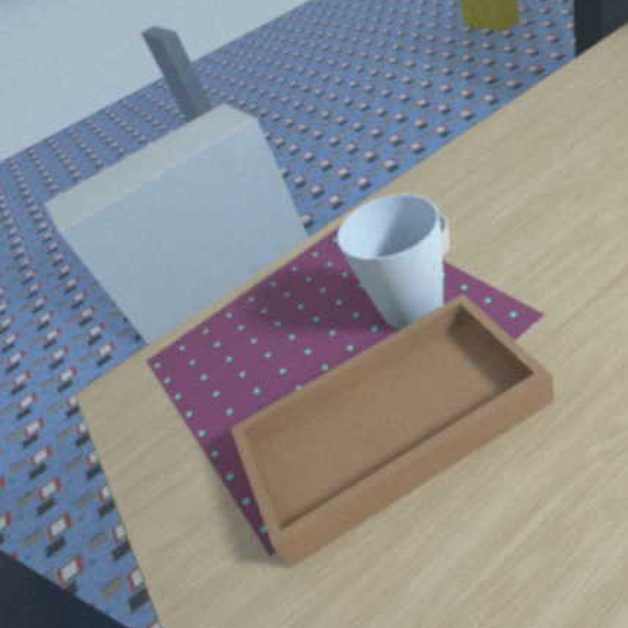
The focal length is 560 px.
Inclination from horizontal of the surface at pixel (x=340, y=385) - 88°
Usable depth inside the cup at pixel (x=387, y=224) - 10 centimeters
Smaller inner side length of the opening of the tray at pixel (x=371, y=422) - 10 centimeters
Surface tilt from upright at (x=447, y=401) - 90°
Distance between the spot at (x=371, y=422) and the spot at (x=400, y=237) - 19 centimeters
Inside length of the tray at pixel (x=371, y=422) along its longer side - 22 centimeters
